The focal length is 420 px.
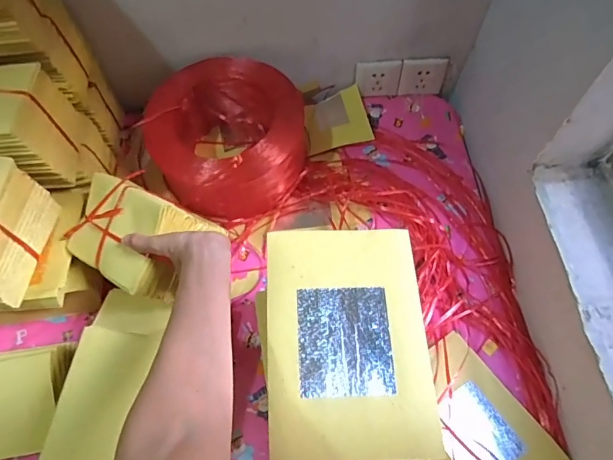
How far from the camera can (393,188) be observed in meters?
0.753

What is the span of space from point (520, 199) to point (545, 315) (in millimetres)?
177

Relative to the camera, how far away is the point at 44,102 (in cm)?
57.2

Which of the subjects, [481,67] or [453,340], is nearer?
[453,340]

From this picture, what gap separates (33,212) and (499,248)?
71.0 centimetres

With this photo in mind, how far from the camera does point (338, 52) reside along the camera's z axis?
80.5 cm

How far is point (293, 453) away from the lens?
383 millimetres

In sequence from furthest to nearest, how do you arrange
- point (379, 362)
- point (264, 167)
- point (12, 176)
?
point (264, 167)
point (12, 176)
point (379, 362)

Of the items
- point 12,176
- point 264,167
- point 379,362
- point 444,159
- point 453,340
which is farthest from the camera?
point 444,159

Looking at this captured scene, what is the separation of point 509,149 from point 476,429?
421mm

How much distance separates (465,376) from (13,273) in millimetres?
620

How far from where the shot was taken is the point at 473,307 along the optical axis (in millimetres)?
647

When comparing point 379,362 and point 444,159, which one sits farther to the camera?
point 444,159

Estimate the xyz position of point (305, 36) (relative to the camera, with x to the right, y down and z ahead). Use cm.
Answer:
(-0.2, -36.8, 80.0)

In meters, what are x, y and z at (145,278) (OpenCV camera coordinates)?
(-0.200, 0.061, 0.525)

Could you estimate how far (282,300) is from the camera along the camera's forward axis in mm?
441

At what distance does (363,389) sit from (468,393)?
24.7 centimetres

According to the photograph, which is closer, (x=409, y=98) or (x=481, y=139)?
(x=481, y=139)

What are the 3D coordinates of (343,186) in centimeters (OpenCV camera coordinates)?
(6.5, -7.5, 73.4)

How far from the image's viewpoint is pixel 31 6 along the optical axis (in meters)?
0.572

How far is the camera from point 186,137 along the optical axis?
0.775 metres

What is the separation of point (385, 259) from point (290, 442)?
0.203 meters

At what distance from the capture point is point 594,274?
1.774 feet
